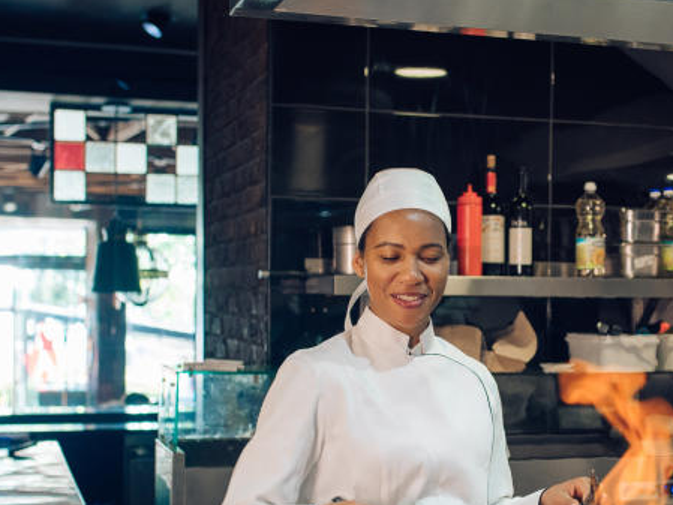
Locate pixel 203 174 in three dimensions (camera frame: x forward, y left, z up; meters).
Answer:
(5.78, 0.65, 0.38)

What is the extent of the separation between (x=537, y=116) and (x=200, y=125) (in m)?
1.97

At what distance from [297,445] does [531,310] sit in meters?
2.46

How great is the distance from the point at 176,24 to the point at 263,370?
420 centimetres

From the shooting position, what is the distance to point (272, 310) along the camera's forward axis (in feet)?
14.1

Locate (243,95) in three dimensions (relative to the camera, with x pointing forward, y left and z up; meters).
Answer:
(4.80, 0.37, 0.64)

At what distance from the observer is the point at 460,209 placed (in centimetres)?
413

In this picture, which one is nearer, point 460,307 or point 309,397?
point 309,397

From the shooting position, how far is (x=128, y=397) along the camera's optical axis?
852 centimetres

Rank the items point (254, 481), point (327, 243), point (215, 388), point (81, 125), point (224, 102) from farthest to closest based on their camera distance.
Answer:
1. point (81, 125)
2. point (224, 102)
3. point (327, 243)
4. point (215, 388)
5. point (254, 481)

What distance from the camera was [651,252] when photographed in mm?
4300

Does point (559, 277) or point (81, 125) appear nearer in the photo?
point (559, 277)

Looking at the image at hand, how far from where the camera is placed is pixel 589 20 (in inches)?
57.2

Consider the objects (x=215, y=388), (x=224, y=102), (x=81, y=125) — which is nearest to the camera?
(x=215, y=388)

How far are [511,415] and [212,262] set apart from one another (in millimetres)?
1801

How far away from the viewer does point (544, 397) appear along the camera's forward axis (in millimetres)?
4509

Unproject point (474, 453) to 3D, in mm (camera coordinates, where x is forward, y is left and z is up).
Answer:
(2309, -284, -417)

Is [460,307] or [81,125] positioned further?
[81,125]

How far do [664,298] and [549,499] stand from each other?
2.57 metres

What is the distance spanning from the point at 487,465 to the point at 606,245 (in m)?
2.38

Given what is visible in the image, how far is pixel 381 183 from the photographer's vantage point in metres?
2.37

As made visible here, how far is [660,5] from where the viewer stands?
1403mm

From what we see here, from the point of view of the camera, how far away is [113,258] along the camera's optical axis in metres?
8.00
